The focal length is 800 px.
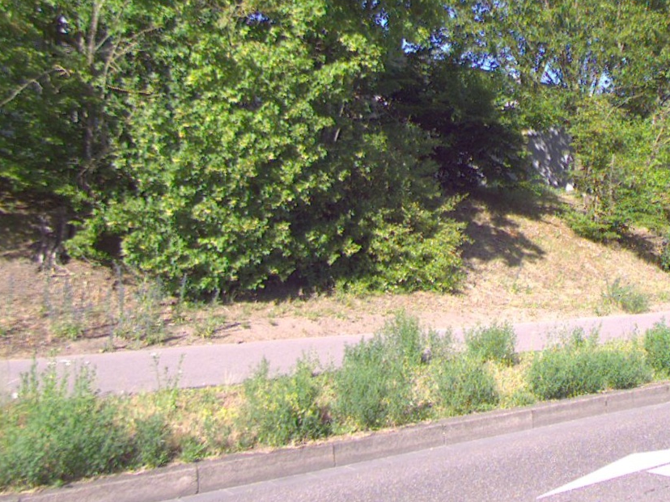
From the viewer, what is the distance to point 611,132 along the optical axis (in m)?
18.9

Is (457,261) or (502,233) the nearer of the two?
(457,261)

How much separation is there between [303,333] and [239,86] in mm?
3103

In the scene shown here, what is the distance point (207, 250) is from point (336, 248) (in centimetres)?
244

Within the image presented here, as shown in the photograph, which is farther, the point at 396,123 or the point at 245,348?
the point at 396,123

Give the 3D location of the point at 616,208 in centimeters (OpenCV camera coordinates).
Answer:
(637, -94, 1743)

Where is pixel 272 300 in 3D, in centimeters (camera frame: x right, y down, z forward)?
(-83, 65, 1132)

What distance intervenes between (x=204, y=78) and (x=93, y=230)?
2.35 m

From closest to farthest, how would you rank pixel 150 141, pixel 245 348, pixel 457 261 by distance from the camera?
pixel 245 348 < pixel 150 141 < pixel 457 261

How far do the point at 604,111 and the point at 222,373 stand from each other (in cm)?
1589

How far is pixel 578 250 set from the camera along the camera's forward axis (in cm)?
1680

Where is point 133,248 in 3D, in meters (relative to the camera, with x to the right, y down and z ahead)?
(-2.38, -0.03, 10.15)

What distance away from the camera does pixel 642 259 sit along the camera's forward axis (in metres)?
17.4

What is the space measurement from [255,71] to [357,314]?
3.41 metres

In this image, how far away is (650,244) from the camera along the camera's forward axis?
1848 centimetres

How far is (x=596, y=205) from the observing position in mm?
18157

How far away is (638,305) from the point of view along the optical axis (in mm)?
14038

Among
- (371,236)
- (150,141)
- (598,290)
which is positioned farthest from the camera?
(598,290)

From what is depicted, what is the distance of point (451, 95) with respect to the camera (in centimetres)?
1677

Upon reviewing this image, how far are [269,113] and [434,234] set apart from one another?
4.18 metres

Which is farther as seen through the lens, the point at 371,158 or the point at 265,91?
the point at 371,158

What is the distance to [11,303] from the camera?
9.91 meters

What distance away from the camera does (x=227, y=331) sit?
10074 mm
